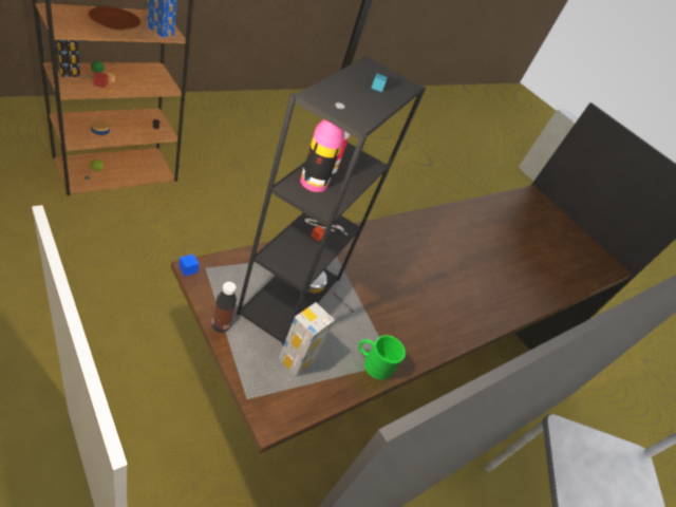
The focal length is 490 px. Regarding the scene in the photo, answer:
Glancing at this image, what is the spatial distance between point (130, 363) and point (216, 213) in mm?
982

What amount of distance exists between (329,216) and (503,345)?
6.128 feet

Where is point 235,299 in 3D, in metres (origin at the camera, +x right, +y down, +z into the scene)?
(-0.262, 0.117, 1.252)

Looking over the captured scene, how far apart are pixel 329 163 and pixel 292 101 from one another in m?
0.175

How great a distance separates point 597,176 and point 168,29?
1.992 m

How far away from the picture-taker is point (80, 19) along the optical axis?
206.4 cm

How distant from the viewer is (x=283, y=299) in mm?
1444

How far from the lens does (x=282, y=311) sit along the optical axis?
141.4 centimetres

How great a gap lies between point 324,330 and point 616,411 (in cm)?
204.8

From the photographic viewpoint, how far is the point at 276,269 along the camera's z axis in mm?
1212

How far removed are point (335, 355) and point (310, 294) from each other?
0.212 metres

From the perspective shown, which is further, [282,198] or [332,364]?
[332,364]

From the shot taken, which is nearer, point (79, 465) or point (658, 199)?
point (79, 465)

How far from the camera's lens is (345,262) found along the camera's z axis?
59.73 inches

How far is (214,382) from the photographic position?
6.498ft

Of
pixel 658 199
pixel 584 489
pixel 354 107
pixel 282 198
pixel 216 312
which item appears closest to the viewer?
pixel 354 107

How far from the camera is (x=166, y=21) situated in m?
2.126

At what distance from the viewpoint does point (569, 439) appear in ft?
5.654

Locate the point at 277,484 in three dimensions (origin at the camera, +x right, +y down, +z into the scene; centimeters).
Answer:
(-22.0, 83.6, 178.1)

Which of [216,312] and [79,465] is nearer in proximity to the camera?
[216,312]

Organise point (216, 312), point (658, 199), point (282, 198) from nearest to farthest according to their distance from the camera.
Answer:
point (282, 198), point (216, 312), point (658, 199)

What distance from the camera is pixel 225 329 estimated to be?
1313 mm

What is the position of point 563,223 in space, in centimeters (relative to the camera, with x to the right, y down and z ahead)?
(103.1, -13.8, 224.7)
